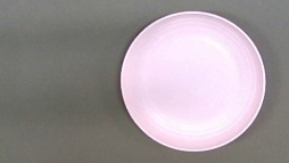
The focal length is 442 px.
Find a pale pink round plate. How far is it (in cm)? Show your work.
Pixel: (191, 80)
Edge pixels: (120, 81), (265, 81)
Size in the image = 265 − 120 = 145 px
Physical size ≈ 19.7 cm
Distance from the camera = focal length × physical size ÷ size in the image = 442 × 19.7 ÷ 145 = 60.1 cm
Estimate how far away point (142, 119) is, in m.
0.62
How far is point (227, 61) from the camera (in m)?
0.60
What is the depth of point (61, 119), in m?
0.65
